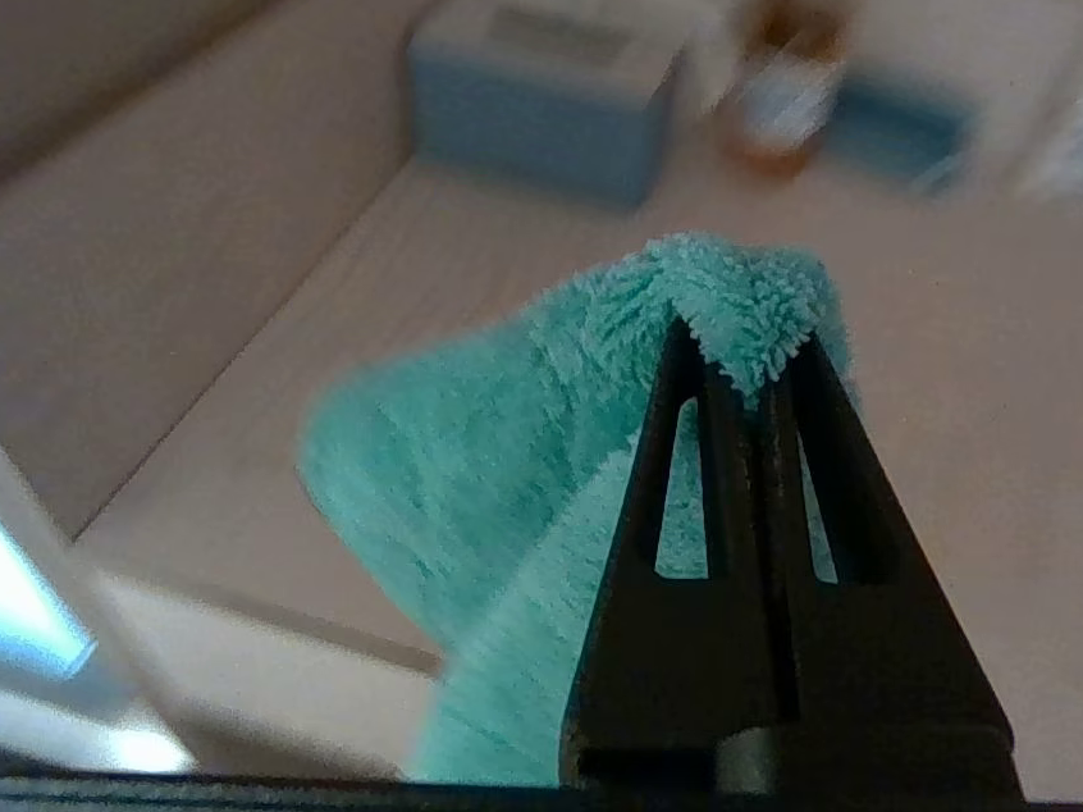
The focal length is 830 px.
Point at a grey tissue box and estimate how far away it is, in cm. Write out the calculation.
Location: (539, 86)
Endpoints: (518, 180), (557, 16)
Size in pixels = √((557 − 518)² + (180 − 16)²) = 169 px
Physical size ≈ 10.8 cm
Distance from the camera = focal length × physical size / size in pixels = 830 × 10.8 / 169 = 53.0 cm
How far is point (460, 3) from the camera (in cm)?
53.7
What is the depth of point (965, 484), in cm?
43.3
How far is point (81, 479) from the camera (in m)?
0.338
